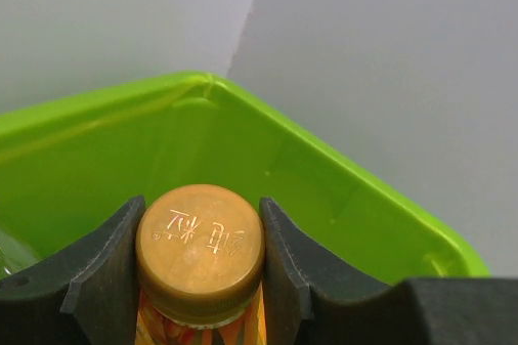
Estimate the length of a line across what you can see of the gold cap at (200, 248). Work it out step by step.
Real span ~ 4.2 cm
Opposite edges: (200, 184), (200, 324)
Span in the image = 324 - 184 = 140 px
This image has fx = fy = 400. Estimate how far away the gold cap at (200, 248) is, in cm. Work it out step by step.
Distance = focal length * real span / span in the image = 400 * 4.2 / 140 = 12.0 cm
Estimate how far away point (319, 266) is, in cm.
8.4
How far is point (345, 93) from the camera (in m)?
0.429
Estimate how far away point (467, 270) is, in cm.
28.5
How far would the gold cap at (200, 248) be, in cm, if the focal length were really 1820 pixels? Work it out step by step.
Distance = focal length * real span / span in the image = 1820 * 4.2 / 140 = 54.6 cm
